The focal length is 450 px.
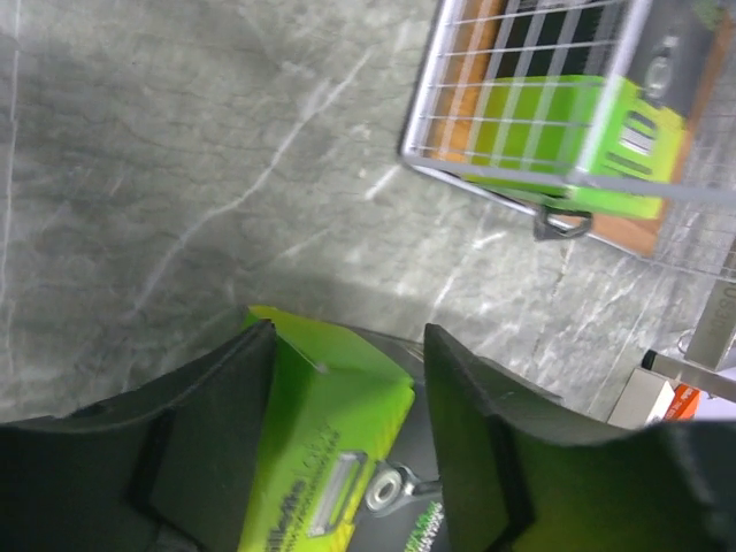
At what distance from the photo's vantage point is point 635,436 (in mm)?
39

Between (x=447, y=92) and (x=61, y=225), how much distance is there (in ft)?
0.498

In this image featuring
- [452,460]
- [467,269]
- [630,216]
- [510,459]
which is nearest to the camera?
[510,459]

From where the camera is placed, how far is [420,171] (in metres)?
0.210

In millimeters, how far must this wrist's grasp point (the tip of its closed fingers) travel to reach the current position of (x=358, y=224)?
63

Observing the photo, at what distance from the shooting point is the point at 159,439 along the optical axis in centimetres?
6.9

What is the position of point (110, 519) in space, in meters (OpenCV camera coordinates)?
(-0.035, 0.033, 0.061)

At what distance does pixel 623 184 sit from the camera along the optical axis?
0.418 ft

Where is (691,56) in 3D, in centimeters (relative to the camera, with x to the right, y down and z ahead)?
(14.4, -9.8, 19.7)

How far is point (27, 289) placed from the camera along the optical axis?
12.9 centimetres

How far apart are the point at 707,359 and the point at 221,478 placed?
0.529 metres

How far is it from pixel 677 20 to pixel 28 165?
23.6 cm

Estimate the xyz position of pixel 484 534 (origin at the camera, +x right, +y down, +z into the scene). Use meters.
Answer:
(0.020, 0.043, 0.076)

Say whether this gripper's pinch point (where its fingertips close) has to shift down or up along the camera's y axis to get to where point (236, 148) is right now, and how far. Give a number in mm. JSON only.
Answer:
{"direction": "up", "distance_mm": 63}

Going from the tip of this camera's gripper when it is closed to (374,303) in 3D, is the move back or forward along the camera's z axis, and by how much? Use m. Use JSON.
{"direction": "forward", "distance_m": 0.067}

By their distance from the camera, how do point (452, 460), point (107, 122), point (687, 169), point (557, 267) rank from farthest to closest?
point (687, 169)
point (557, 267)
point (107, 122)
point (452, 460)

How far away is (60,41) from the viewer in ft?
0.387

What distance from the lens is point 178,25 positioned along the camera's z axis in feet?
0.437

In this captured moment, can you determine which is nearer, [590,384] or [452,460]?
[452,460]

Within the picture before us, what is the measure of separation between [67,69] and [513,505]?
146mm

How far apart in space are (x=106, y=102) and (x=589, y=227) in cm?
22.0

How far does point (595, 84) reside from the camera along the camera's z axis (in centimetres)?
14.2

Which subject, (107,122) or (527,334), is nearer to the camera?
(107,122)

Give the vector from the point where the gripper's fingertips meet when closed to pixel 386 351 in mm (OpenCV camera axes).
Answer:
(14, 12, 38)

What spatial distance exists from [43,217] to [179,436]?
0.090 m

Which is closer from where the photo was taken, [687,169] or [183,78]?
[183,78]

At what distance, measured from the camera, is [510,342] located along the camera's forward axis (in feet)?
1.007
